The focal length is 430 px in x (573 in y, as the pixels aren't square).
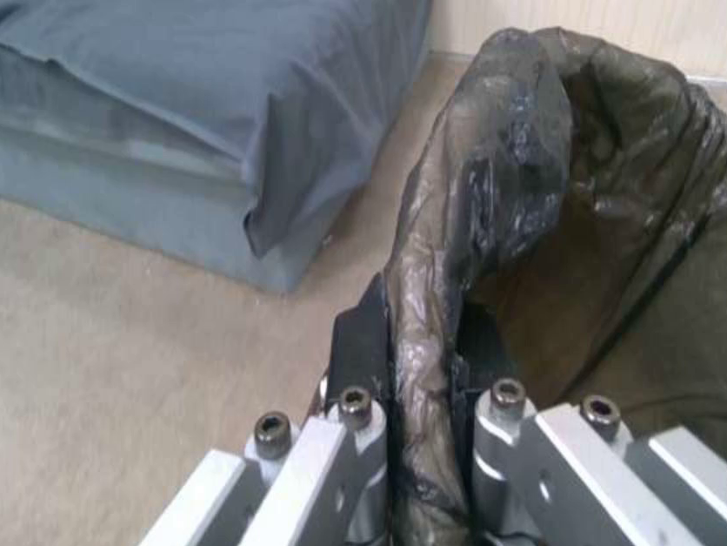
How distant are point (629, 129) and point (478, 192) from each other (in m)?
0.10

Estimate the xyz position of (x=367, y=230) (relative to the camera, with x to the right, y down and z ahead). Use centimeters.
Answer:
(0.8, -5.8, 79.5)

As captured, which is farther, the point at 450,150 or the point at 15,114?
the point at 15,114

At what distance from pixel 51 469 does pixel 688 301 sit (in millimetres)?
663

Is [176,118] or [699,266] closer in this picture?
[699,266]

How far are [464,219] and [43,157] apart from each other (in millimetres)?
858

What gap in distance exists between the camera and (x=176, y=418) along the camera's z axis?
1.864 feet

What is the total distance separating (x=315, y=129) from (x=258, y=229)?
122mm

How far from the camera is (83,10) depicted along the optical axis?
2.137ft

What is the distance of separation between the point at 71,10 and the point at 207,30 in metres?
0.26

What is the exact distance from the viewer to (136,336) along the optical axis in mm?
659

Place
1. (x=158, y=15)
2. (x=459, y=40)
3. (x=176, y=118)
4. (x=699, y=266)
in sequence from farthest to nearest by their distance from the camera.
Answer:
(x=459, y=40), (x=158, y=15), (x=176, y=118), (x=699, y=266)

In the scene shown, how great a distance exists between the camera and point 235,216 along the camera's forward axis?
2.071ft

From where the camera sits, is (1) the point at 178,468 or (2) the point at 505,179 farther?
(1) the point at 178,468

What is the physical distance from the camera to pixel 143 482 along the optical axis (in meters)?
0.52

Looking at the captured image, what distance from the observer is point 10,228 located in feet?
2.79

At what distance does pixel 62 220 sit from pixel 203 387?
49.9 centimetres

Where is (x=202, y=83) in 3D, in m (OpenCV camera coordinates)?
(-0.189, -0.167, 0.508)

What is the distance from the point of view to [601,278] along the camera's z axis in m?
0.20

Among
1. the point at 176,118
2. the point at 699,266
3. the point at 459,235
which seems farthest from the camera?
the point at 176,118

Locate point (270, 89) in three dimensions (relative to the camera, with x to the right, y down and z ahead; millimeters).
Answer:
(-107, -158, 497)

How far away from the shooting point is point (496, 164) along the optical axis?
127mm

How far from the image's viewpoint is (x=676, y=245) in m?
0.19
